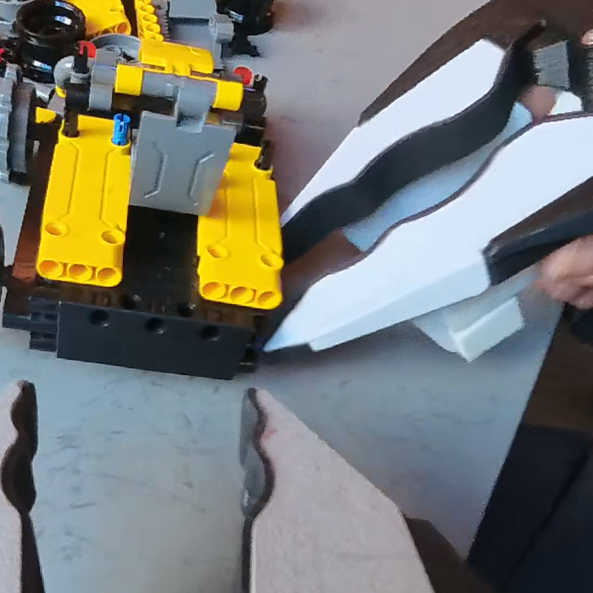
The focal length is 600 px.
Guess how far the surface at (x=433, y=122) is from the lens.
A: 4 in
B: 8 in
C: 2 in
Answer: B
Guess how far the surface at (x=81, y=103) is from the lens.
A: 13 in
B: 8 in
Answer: B
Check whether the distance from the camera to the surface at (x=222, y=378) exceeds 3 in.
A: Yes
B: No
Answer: A
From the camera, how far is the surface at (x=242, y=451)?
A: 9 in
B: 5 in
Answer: B
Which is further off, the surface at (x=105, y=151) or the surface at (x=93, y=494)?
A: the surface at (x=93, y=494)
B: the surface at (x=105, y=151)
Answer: B
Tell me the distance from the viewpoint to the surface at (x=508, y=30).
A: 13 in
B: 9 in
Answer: B
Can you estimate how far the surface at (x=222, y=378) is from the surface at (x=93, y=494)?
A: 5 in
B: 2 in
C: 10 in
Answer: B
